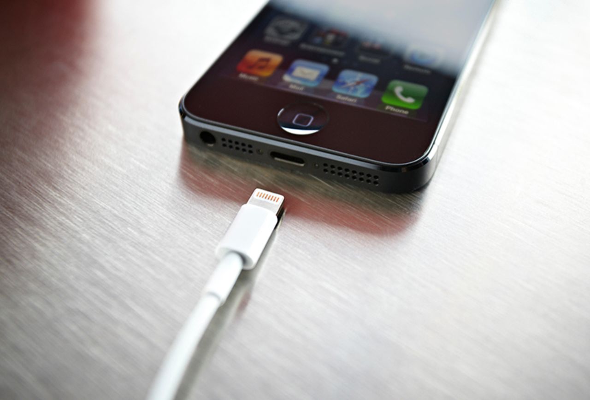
Tell me the distance between the camera and the surface at (152,27). In cm, please. -> approximately 23 cm
Tell me the distance from the viewpoint to the home button at (302,118). In cm, please. -> approximately 18 cm
Need depth of the speaker grille at (351,174) from the camera. In cm, please. -> approximately 18 cm
What is the distance between the home button at (302,118) and the surface at (152,27), measured point to point? In cm, please. -> approximately 6 cm
How much distance separates the camera from the white connector housing at (248,234)? In cm, please. -> approximately 17 cm
Distance of the surface at (493,105) relative to the white connector housing at (248,234)? In cm, please. -> approximately 7 cm
Work out how far the surface at (493,105) is from the camera's viewpoint. In cm, please. -> approximately 20 cm
In this photo, does the surface at (409,160) lie less than 30 cm from the point the shot was taken from? -> yes
